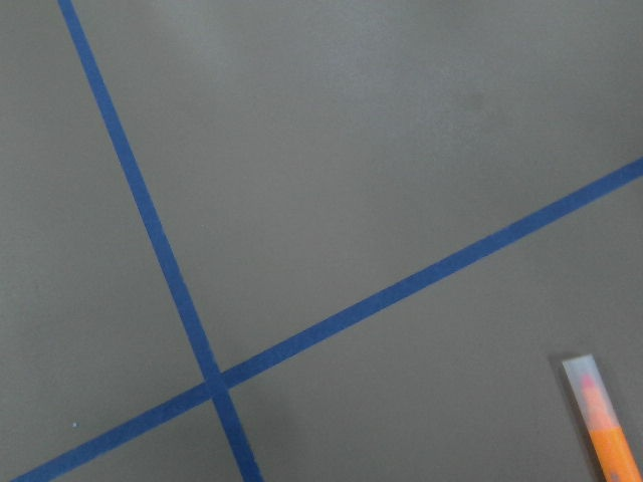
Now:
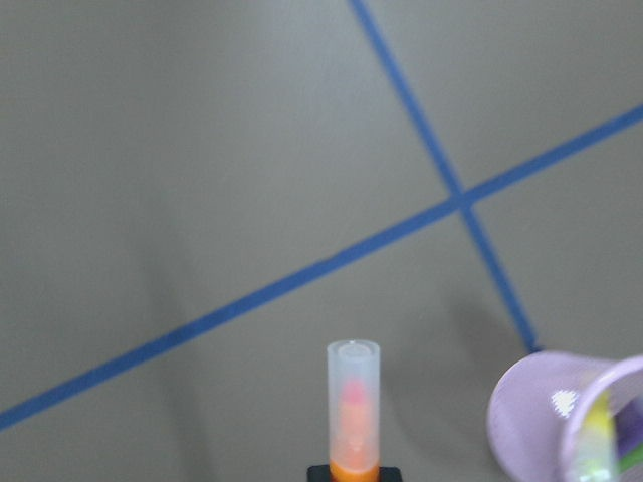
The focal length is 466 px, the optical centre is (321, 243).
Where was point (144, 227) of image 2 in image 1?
[463, 125]
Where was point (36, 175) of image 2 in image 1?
[346, 86]
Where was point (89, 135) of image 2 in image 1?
[393, 47]
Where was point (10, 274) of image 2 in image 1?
[335, 177]
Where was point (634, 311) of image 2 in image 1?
out of view
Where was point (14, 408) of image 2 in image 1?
[358, 307]
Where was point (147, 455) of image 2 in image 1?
[513, 352]
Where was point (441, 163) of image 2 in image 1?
out of view
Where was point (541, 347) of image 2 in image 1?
out of view
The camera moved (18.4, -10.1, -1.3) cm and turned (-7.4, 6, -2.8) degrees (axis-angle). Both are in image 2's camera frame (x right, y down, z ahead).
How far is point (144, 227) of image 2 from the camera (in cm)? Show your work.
Same point in image 1: (463, 125)
Lens distortion: small
Corrected for the turn = (463, 125) rotated by (7.4, -6, 2.8) degrees = (423, 69)
Shift in x = 423 - 144 = 279 px
Pixels from centre = 423 - 321 = 102 px
Depth = (focal length × move right - pixels from centre × move ahead) / shift = (466 × 18.4 - 102 × (-1.3)) / 279 = (8574.4 - (-132.6)) / 279 = 8707 / 279 = 31.2 cm
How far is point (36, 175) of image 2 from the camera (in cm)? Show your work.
Same point in image 1: (346, 86)
Lens distortion: small
Corrected for the turn = (346, 86) rotated by (7.4, -6, 2.8) degrees = (307, 16)
Shift in x = 307 - 36 = 271 px
Pixels from centre = 307 - 321 = -14 px
Depth = (focal length × move right - pixels from centre × move ahead) / shift = (466 × 18.4 - (-14) × (-1.3)) / 271 = (8574.4 - 18.2) / 271 = 8556.2 / 271 = 31.6 cm
